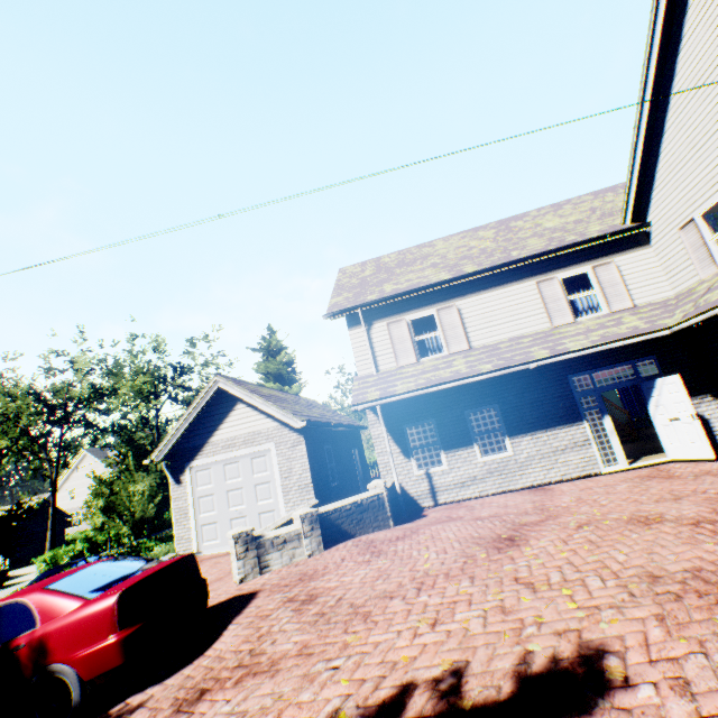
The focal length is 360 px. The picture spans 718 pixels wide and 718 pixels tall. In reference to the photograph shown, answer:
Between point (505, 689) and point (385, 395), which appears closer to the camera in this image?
point (505, 689)

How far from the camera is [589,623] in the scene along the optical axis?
3.21 m

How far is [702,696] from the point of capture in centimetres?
224

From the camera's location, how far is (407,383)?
1106cm

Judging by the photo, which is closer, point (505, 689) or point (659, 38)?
point (505, 689)

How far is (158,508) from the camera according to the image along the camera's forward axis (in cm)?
1920

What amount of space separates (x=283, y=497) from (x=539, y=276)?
1123 centimetres

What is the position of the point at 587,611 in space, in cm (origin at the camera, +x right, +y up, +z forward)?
(215, -238, 338)

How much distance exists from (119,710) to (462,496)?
915 centimetres

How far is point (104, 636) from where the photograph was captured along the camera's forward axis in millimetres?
4086

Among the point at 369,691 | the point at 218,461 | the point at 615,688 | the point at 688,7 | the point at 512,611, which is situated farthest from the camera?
the point at 218,461

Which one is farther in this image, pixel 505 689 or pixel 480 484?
pixel 480 484

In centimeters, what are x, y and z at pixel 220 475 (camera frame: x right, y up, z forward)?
(-491, -411, 1271)

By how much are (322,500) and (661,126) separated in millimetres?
14978

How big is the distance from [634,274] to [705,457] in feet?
18.3

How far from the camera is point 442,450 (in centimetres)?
1131

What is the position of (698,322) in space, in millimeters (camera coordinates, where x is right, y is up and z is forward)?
(8028, 862, 8492)

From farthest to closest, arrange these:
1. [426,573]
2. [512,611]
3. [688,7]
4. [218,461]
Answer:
[218,461] → [688,7] → [426,573] → [512,611]

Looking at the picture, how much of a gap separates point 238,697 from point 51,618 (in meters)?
2.72

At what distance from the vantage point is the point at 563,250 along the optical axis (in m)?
11.5

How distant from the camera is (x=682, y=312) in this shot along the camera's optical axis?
31.0 feet

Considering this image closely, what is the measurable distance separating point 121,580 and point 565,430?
11.2 metres

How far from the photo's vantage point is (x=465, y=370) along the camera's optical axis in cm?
1072
